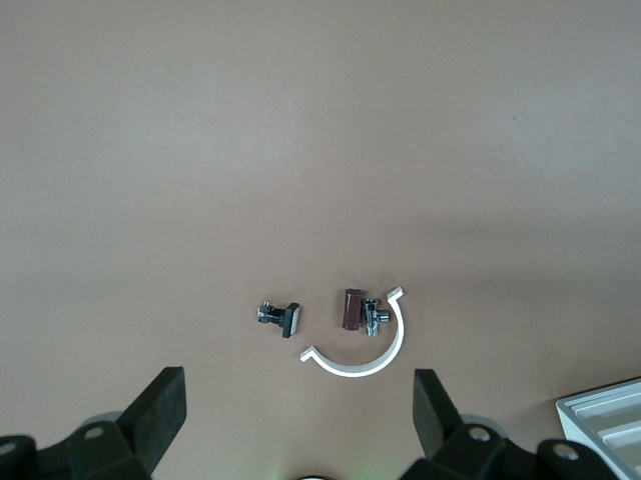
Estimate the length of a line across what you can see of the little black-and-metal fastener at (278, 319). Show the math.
Actual span ≈ 6.6 cm
Opposite edges: (258, 318), (298, 321)
Span in the image = √((298 - 258)² + (321 - 318)²) = 40 px
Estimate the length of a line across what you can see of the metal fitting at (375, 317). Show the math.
Actual span ≈ 5.2 cm
Opposite edges: (373, 299), (378, 331)
Span in the image = √((378 - 373)² + (331 - 299)²) = 32 px
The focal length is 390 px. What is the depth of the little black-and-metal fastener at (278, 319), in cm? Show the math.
Depth = focal length · actual span / span in the image = 390 · 6.6 / 40 = 64.3 cm
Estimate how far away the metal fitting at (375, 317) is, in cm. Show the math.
Depth = focal length · actual span / span in the image = 390 · 5.2 / 32 = 63.4 cm
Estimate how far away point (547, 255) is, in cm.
59.7
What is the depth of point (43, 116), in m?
0.604
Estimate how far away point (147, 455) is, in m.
0.123
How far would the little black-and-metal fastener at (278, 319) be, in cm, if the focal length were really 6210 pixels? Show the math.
Depth = focal length · actual span / span in the image = 6210 · 6.6 / 40 = 1024.7 cm
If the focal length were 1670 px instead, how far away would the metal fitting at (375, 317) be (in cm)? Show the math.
Depth = focal length · actual span / span in the image = 1670 · 5.2 / 32 = 271.4 cm
